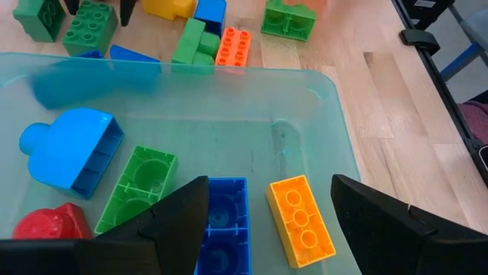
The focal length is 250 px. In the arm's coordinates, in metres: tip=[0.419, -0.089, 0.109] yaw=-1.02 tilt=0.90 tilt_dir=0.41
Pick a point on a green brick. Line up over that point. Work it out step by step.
Green brick: pixel (88, 35)
Going straight down, the gripper lands at: (247, 213)
Offset right in the image ≈ -0.155 m
Offset up in the image ≈ 0.174 m
Image right, in the arm's axes = (cos(yaw), sin(yaw)) = (cos(-1.02), sin(-1.02)) = (0.523, -0.852)
Image up, in the arm's axes = (-sin(yaw), cos(yaw)) = (0.852, 0.523)
Move = offset right * image right + offset up * image up = -0.155 * (0.523, -0.852) + 0.174 * (0.852, 0.523) = (0.067, 0.223) m
New position = tip + move = (0.419, -0.089) + (0.067, 0.223) = (0.486, 0.134) m
Length of the move = sqrt(0.067^2 + 0.223^2) = 0.233 m
Lined up before the move (within 0.02 m)? 0.233 >= 0.02, so no
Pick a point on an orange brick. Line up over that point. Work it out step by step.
Orange brick: pixel (232, 53)
Going straight down, the gripper lands at: (247, 213)
Offset right in the image ≈ -0.011 m
Offset up in the image ≈ 0.176 m
Image right, in the arm's axes = (cos(yaw), sin(yaw)) = (cos(-1.02), sin(-1.02)) = (0.523, -0.852)
Image up, in the arm's axes = (-sin(yaw), cos(yaw)) = (0.852, 0.523)
Move = offset right * image right + offset up * image up = -0.011 * (0.523, -0.852) + 0.176 * (0.852, 0.523) = (0.144, 0.101) m
New position = tip + move = (0.419, -0.089) + (0.144, 0.101) = (0.563, 0.012) m
Length of the move = sqrt(0.144^2 + 0.101^2) = 0.176 m
Lined up before the move (within 0.02 m)? 0.176 >= 0.02, so no
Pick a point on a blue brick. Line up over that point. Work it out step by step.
Blue brick: pixel (216, 14)
Going straight down, the gripper lands at: (247, 213)
Offset right in the image ≈ -0.033 m
Offset up in the image ≈ 0.218 m
Image right, in the arm's axes = (cos(yaw), sin(yaw)) = (cos(-1.02), sin(-1.02)) = (0.523, -0.852)
Image up, in the arm's axes = (-sin(yaw), cos(yaw)) = (0.852, 0.523)
Move = offset right * image right + offset up * image up = -0.033 * (0.523, -0.852) + 0.218 * (0.852, 0.523) = (0.168, 0.142) m
New position = tip + move = (0.419, -0.089) + (0.168, 0.142) = (0.587, 0.053) m
Length of the move = sqrt(0.168^2 + 0.142^2) = 0.220 m
Lined up before the move (within 0.02 m)? 0.220 >= 0.02, so no
